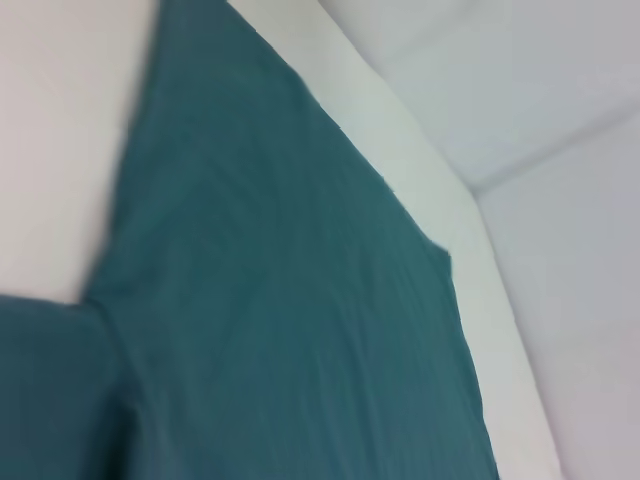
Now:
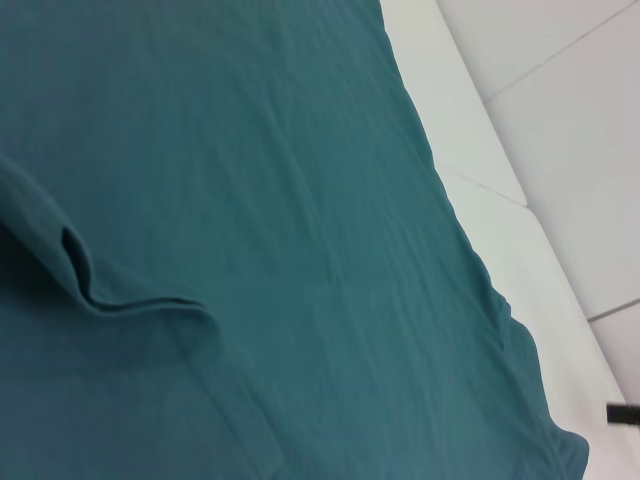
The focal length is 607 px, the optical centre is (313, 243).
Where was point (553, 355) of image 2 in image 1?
out of view
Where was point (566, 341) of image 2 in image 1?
out of view
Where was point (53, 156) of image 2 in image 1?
[205, 352]
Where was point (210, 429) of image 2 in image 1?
out of view
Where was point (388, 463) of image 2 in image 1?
out of view
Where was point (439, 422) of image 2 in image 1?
out of view
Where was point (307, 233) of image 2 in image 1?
[371, 456]
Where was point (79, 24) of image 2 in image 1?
[238, 248]
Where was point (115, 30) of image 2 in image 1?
[259, 255]
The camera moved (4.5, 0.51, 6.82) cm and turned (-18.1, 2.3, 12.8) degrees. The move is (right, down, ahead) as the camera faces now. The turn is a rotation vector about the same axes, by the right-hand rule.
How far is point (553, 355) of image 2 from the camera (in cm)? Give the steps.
Same point in image 1: out of view, so can't triangulate
Estimated depth ≈ 66.2 cm
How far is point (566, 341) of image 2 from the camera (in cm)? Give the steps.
Same point in image 1: out of view, so can't triangulate
Estimated depth ≈ 71.9 cm
